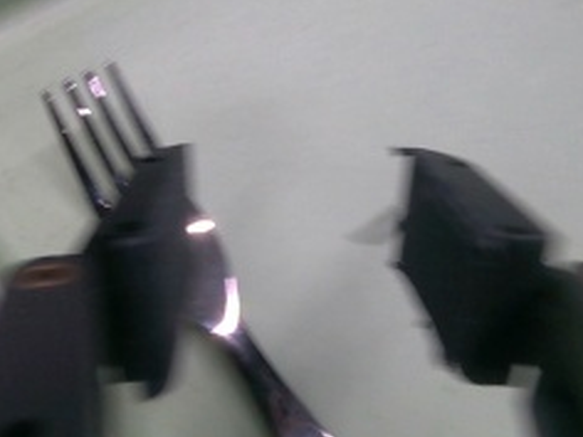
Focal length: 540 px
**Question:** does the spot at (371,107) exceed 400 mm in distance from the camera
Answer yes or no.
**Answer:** no

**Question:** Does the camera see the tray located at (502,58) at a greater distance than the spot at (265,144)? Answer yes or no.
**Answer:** yes

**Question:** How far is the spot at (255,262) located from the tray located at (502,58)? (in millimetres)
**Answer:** It's about 116 mm.

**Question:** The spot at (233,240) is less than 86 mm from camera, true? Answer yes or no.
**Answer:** no

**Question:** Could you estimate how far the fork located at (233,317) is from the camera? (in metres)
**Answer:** Close to 0.138 m.

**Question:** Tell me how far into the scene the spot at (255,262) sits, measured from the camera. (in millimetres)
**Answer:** The camera is 144 mm from the spot at (255,262).

